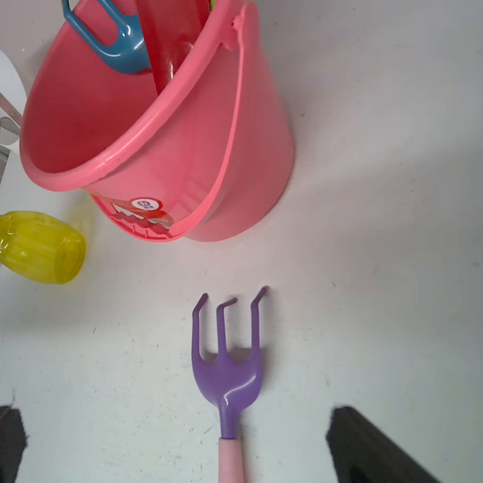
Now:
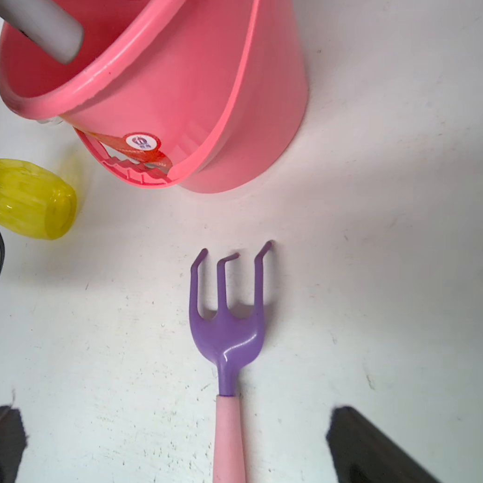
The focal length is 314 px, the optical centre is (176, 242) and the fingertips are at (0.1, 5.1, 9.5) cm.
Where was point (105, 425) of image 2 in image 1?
[111, 470]
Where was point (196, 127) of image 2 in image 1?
[194, 187]
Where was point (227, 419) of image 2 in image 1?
[230, 462]
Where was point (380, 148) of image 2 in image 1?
[361, 201]
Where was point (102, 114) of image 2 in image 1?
[112, 184]
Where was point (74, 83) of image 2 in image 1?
[90, 164]
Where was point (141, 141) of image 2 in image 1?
[145, 203]
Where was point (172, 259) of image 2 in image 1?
[175, 303]
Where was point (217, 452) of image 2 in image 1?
out of view
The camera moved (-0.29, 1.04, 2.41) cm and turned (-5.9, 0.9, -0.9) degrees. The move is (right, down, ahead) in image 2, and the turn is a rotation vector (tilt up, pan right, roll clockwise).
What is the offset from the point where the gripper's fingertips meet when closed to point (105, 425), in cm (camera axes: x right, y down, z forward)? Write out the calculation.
Match in image 1: (111, 470)
Lens distortion: small
With the camera's turn undone = (111, 470) rotated by (5.9, -0.9, 0.9) degrees = (107, 424)
Shift in x = 107 - 105 = 2 px, too small to triangulate
Depth by eye ≈ 31.4 cm
Right of the camera ≈ -7.1 cm
Down from the camera ≈ 17.1 cm
From the fingertips = (right, down, depth) - fingertips = (-7.1, 17.1, 31.4) - (0.1, 5.1, 9.5) = (-7.2, 12.0, 21.9) cm
Between the fingers? no
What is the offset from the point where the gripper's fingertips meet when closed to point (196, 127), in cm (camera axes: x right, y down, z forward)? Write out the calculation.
Match in image 1: (194, 187)
Lens distortion: small, but non-square pixels can throw off triangulation
Depth by eye ≈ 20.4 cm
Right of the camera ≈ 1.3 cm
Down from the camera ≈ -7.0 cm
From the fingertips = (right, down, depth) - fingertips = (1.3, -7.0, 20.4) - (0.1, 5.1, 9.5) = (1.2, -12.1, 10.9) cm
Between the fingers? no
